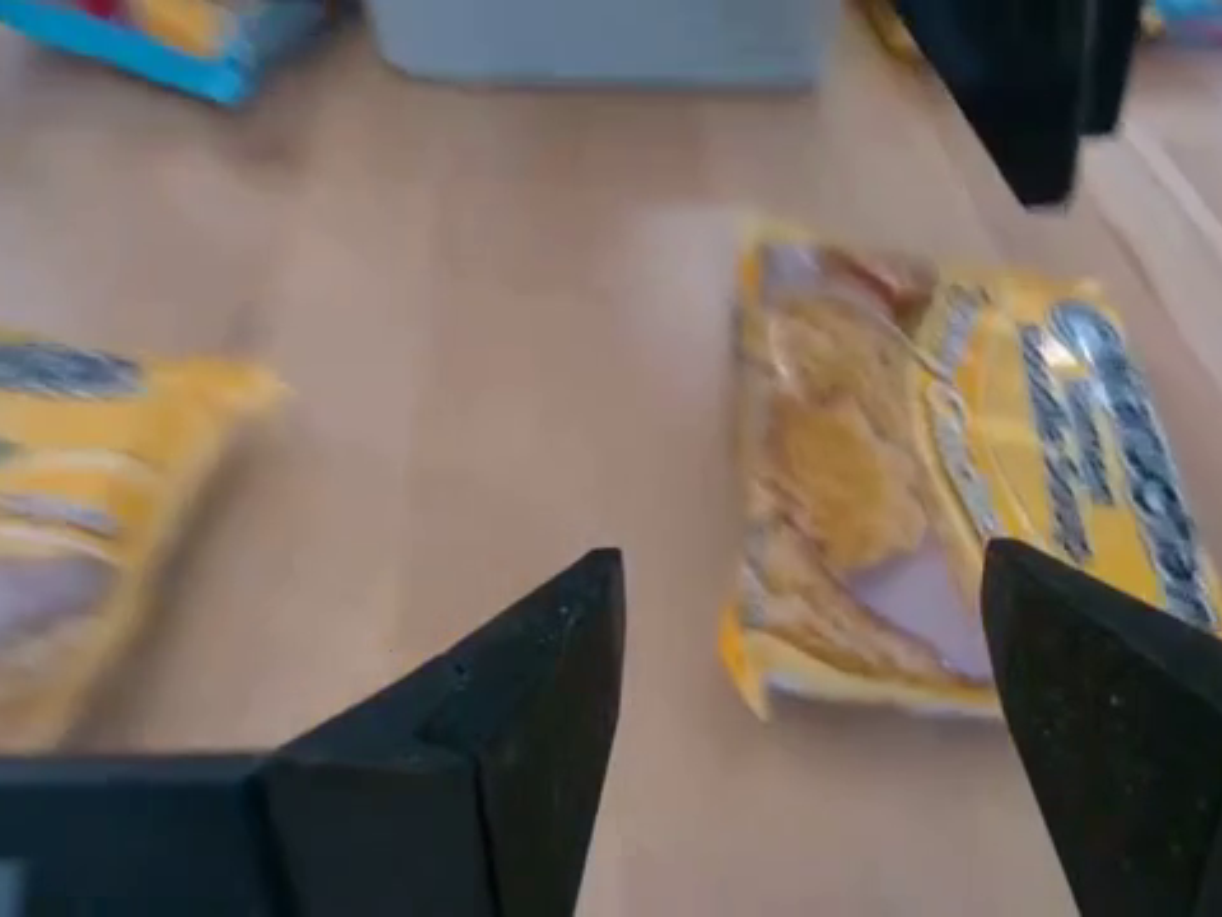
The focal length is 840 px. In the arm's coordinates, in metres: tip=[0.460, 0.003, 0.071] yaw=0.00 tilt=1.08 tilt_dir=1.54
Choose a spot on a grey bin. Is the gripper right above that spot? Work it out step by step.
Grey bin: pixel (523, 42)
Spot straight below the gripper: (742, 800)
Offset right in the image ~ -0.080 m
Offset up in the image ~ 0.262 m
Image right, in the arm's axes = (cos(yaw), sin(yaw)) = (cos(0.00), sin(0.00)) = (1.000, 0.000)
Image up, in the arm's axes = (-sin(yaw), cos(yaw)) = (0.000, 1.000)
Move = offset right * image right + offset up * image up = -0.080 * (1.000, 0.000) + 0.262 * (0.000, 1.000) = (-0.080, 0.262) m
Goal = tip + move = (0.460, 0.003) + (-0.080, 0.262) = (0.380, 0.265) m
Length of the move = sqrt((-0.080)**2 + 0.262**2) = 0.274 m
Lined up (within 0.02 m)? 0.274 >= 0.02, so no
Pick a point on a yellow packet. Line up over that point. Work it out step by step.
Yellow packet: pixel (64, 436)
Spot straight below the gripper: (742, 800)
Offset right in the image ~ -0.144 m
Offset up in the image ~ 0.059 m
Image right, in the arm's axes = (cos(yaw), sin(yaw)) = (cos(0.00), sin(0.00)) = (1.000, 0.000)
Image up, in the arm's axes = (-sin(yaw), cos(yaw)) = (0.000, 1.000)
Move = offset right * image right + offset up * image up = -0.144 * (1.000, 0.000) + 0.059 * (0.000, 1.000) = (-0.144, 0.059) m
Goal = tip + move = (0.460, 0.003) + (-0.144, 0.059) = (0.316, 0.062) m
Length of the move = sqrt((-0.144)**2 + 0.059**2) = 0.156 m
Lined up before moving (within 0.02 m)? 0.156 >= 0.02, so no
